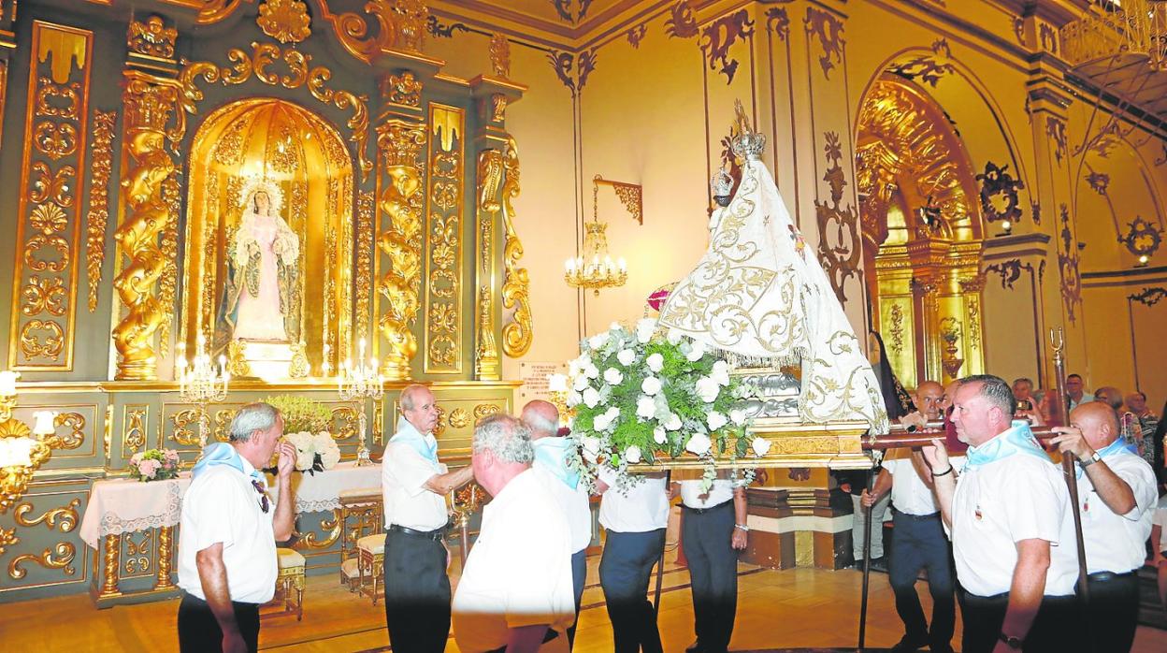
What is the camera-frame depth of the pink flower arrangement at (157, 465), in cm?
597.3
